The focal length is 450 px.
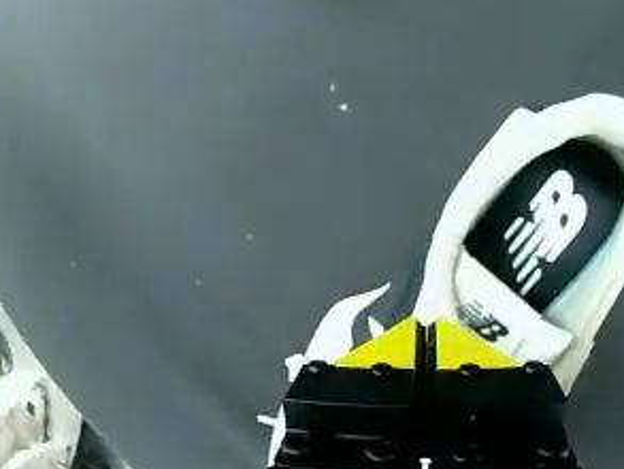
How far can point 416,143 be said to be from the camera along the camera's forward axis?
252 mm

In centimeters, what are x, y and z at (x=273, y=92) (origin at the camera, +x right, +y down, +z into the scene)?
(-2.7, -8.8, 27.9)

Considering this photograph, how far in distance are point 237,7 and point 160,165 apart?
4.79 inches

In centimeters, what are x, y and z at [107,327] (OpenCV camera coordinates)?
(-16.7, 7.8, 33.3)

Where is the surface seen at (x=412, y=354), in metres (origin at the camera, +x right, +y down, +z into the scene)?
(0.020, 0.026, 0.093)

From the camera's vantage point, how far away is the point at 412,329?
10.2 centimetres

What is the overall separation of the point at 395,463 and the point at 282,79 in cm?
24.9

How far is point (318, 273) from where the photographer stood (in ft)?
0.900

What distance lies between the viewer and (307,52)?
0.888 ft

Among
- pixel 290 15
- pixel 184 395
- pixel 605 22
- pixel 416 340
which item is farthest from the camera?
pixel 184 395

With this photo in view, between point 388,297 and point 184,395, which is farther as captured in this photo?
point 184,395

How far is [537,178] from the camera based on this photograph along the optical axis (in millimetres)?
194

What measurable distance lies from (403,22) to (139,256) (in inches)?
9.59

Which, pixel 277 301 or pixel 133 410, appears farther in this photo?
pixel 133 410

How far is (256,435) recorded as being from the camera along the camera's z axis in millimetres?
296

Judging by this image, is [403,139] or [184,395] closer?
[403,139]

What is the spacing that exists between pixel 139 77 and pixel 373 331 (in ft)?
0.806

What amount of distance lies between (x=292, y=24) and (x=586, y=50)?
0.621 feet

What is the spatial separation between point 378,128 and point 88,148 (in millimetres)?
236

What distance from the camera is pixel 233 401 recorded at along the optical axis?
0.299 metres

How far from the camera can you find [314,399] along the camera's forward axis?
0.080 metres

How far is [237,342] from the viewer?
29.4 cm

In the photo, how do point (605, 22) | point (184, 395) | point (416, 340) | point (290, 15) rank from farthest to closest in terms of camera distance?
point (184, 395) → point (290, 15) → point (605, 22) → point (416, 340)
